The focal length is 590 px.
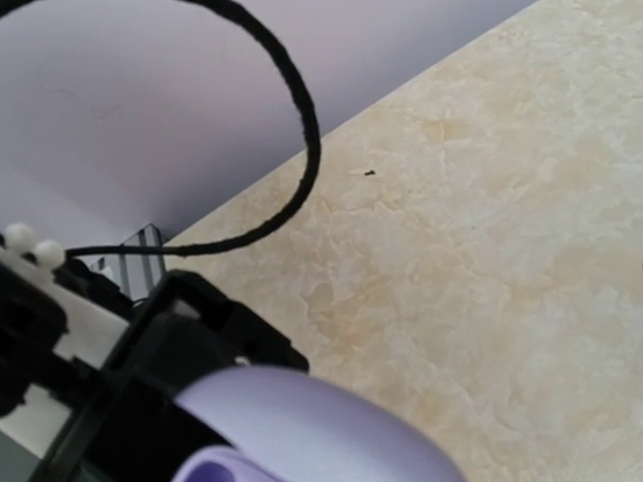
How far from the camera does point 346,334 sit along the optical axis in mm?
449

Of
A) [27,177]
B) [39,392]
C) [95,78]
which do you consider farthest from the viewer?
[27,177]

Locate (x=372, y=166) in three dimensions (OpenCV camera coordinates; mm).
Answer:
(47, -69, 548)

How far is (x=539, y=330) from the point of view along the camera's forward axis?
378 millimetres

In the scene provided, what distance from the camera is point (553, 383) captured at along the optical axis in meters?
0.352

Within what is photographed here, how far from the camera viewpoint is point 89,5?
0.495 m

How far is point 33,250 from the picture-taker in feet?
0.523

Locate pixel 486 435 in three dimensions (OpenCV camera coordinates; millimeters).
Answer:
(103, 121, 353)

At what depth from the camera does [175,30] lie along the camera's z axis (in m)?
0.538

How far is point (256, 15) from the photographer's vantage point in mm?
556

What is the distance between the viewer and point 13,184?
58.4cm

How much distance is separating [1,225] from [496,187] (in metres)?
0.518

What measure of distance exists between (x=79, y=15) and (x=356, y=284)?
0.343 metres

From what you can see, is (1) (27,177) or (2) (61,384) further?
(1) (27,177)

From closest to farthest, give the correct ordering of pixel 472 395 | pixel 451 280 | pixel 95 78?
1. pixel 472 395
2. pixel 451 280
3. pixel 95 78

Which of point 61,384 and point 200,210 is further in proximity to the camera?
point 200,210

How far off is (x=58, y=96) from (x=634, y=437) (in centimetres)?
55.1

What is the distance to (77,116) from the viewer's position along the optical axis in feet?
1.829

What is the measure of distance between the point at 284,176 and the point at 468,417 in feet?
1.058

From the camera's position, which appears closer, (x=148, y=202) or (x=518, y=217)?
(x=518, y=217)

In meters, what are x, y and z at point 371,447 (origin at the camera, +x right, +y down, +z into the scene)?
(0.008, 0.032, 0.089)

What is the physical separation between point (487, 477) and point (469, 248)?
0.174 metres

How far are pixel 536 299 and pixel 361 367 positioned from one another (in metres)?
0.133
